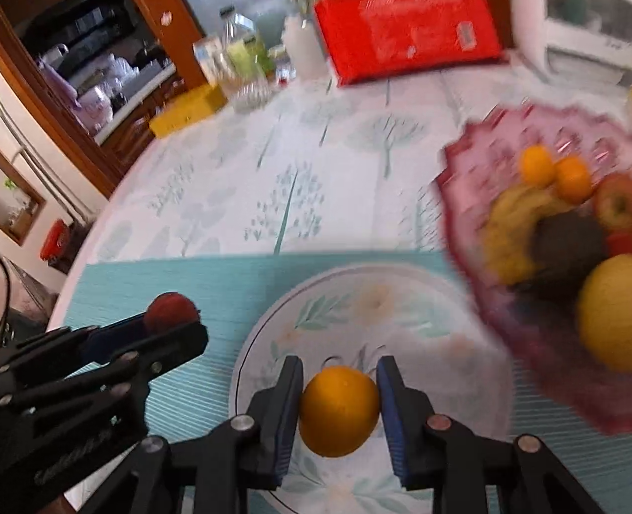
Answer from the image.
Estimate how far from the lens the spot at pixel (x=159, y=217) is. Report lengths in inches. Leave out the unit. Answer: 16
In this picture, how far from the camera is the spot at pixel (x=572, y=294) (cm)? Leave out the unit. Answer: 14
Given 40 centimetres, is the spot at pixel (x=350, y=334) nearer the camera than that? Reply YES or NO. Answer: YES.
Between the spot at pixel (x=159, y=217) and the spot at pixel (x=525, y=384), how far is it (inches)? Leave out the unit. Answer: 18
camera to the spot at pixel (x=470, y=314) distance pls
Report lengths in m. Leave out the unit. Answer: 0.19
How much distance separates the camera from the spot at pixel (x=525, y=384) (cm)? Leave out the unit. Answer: 15
